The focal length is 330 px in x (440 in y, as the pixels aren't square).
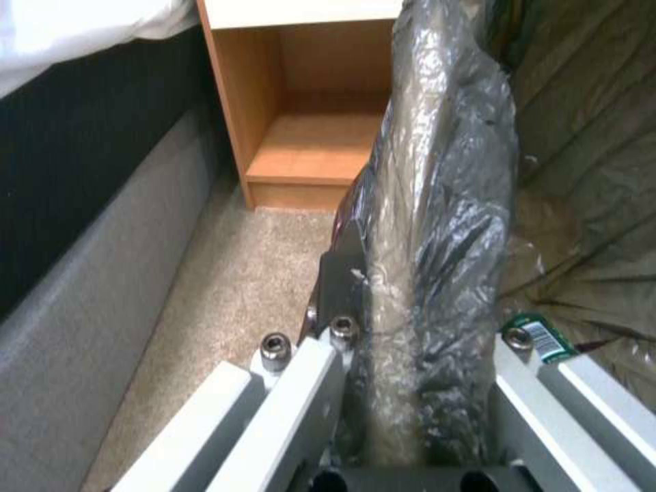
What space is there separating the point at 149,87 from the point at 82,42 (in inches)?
4.44

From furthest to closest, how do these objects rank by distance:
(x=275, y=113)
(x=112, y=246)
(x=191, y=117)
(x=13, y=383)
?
(x=275, y=113)
(x=191, y=117)
(x=112, y=246)
(x=13, y=383)

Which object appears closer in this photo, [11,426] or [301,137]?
[11,426]

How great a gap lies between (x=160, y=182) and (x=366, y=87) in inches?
19.18

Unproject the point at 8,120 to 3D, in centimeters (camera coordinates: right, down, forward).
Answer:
(-28.1, -8.5, 28.2)

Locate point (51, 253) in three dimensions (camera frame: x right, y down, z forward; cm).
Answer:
(-28.4, 0.3, 33.0)

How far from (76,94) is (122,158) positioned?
0.084 meters

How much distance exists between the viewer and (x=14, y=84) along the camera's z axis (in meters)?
0.284

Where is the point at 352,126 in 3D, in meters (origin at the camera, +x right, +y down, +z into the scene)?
(0.052, -0.190, 0.677)

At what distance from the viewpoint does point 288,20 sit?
470 millimetres

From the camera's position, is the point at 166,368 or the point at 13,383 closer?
the point at 13,383

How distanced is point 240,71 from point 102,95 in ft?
0.777

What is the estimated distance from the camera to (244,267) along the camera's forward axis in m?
0.548

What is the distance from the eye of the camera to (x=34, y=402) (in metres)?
0.317

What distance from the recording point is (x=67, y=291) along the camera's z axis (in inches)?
13.64

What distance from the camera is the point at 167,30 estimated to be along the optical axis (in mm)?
439

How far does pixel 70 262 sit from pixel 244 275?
0.237m

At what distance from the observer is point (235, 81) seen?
21.41 inches

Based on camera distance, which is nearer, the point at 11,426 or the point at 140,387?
the point at 11,426

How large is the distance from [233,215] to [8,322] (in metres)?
0.370

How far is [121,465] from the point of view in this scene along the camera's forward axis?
0.388 m

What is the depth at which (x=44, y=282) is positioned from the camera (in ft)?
1.075

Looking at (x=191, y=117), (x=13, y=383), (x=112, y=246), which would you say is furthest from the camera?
(x=191, y=117)
